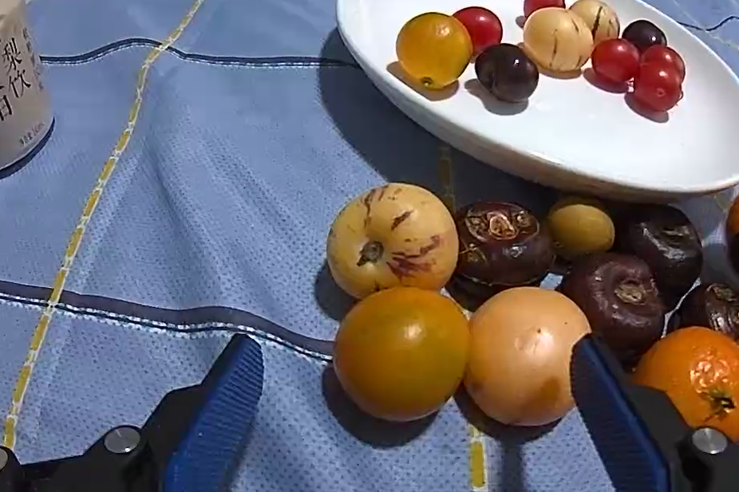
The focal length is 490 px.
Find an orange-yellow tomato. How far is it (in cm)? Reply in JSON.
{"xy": [403, 353], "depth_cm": 12.0}
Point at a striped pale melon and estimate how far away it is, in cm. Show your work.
Location: (393, 242)
Opposite edges: (325, 247), (457, 231)
Span in pixels = √((457 - 325)² + (247 - 231)²) = 133 px
Real span ≈ 4.1 cm
Distance = focal length · real span / span in pixels = 490 · 4.1 / 133 = 15.1 cm
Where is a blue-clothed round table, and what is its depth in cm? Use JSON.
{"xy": [231, 138], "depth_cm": 20.6}
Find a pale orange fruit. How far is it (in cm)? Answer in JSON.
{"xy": [527, 357], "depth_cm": 13.2}
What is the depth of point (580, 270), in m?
0.166
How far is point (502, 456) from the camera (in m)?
0.135
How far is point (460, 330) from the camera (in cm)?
13.2
